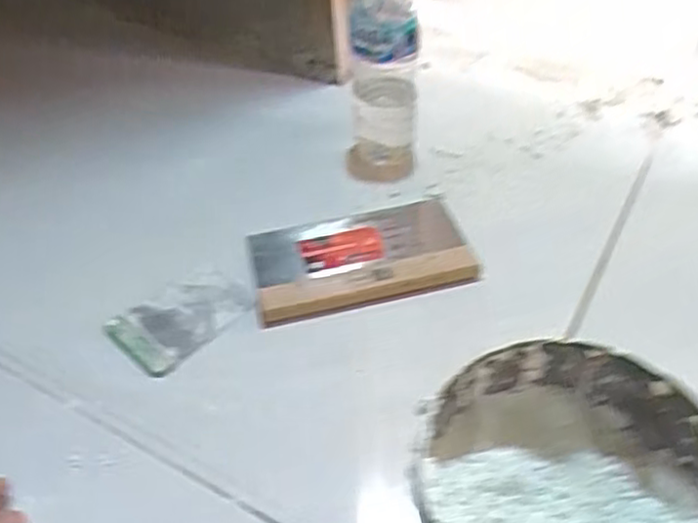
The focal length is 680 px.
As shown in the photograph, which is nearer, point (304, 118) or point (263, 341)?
point (263, 341)

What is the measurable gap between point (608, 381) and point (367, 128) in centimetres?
43.6

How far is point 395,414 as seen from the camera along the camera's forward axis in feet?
1.737

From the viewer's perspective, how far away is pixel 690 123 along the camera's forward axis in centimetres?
75.1

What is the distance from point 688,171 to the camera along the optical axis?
2.230 feet

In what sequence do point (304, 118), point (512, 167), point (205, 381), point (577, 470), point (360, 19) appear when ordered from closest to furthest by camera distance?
point (577, 470), point (205, 381), point (360, 19), point (512, 167), point (304, 118)

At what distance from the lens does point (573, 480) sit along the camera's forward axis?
0.386m

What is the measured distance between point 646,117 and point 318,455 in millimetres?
530

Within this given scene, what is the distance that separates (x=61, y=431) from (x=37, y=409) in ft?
0.110

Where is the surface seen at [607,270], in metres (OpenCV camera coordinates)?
(0.229, 0.008, 0.603)

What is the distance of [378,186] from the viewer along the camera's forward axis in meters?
0.719

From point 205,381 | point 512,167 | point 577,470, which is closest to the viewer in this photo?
point 577,470

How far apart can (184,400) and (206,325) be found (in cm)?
7.6

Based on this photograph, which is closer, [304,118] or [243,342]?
[243,342]

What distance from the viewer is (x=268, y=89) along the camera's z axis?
0.819m

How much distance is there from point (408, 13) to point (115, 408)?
416mm

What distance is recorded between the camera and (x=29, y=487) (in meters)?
0.509

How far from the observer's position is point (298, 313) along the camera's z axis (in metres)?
0.599

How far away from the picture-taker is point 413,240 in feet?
2.125

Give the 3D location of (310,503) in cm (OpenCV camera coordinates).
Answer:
(-2.7, 17.2, 48.6)

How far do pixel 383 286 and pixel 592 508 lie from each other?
0.927ft

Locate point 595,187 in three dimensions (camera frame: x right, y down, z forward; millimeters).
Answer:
(252, -75, 698)

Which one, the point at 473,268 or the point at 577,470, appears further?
the point at 473,268
